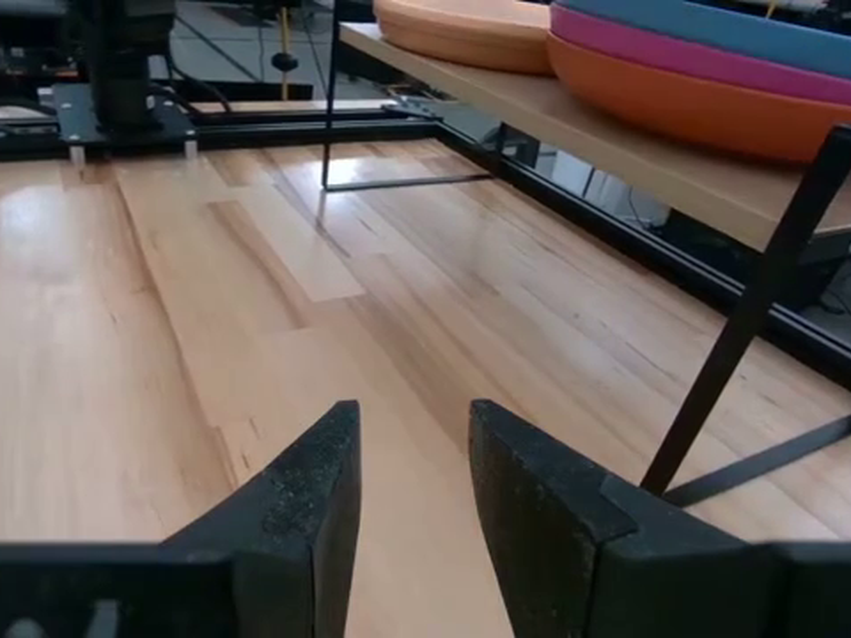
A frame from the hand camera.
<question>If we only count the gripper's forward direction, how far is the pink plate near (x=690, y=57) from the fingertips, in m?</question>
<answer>About 0.151 metres, forward only.</answer>
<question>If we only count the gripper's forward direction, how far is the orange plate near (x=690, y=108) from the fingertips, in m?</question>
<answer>About 0.162 metres, forward only.</answer>
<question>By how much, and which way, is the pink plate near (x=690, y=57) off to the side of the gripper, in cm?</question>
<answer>Something like 11.6 centimetres right.</answer>
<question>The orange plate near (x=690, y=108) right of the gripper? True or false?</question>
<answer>True</answer>
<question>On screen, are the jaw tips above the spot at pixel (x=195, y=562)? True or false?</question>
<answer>True.</answer>
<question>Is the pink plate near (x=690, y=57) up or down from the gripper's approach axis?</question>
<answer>Shift up.</answer>
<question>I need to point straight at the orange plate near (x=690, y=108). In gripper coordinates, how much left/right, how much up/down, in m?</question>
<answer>Move 0.125 metres right and 0.056 metres up.</answer>
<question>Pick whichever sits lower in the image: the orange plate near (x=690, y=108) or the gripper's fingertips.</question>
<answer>The gripper's fingertips are lower in the image.</answer>
